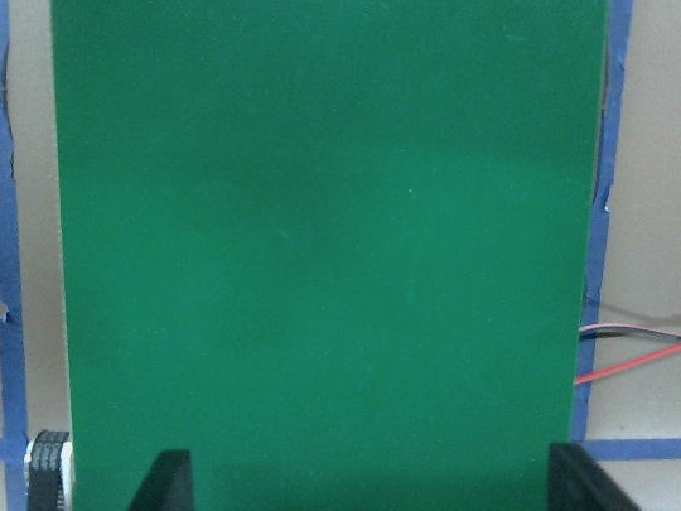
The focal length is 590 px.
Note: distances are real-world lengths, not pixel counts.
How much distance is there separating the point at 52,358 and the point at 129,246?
0.361 ft

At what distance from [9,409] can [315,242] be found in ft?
0.546

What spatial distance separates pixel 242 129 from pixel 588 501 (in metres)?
0.121

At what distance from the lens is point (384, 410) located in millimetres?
176

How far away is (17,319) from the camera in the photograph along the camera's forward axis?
23.6cm

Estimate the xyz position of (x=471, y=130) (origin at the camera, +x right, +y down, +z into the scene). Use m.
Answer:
(0.036, -0.035, 0.165)

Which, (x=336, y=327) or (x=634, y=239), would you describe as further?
(x=634, y=239)

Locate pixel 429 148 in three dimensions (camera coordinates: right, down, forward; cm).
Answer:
(2.5, -3.0, 16.5)

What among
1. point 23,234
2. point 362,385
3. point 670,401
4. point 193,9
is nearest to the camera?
point 193,9

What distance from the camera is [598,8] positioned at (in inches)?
6.38

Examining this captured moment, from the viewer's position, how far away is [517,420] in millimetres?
180

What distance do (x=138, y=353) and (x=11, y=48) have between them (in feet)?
0.449

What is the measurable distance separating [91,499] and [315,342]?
8.1 centimetres

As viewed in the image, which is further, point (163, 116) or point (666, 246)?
point (666, 246)

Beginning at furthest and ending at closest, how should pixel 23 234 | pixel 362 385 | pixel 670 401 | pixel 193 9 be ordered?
pixel 670 401
pixel 23 234
pixel 362 385
pixel 193 9

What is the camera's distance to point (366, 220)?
0.166 m

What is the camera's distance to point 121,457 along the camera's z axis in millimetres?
171

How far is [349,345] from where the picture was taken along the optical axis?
0.172 metres

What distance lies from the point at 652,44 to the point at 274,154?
0.170 meters

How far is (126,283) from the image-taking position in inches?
6.39

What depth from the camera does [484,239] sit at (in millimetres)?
170

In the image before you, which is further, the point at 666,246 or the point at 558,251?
the point at 666,246

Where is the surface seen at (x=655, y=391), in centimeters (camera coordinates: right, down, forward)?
(13.7, 5.9, 26.0)
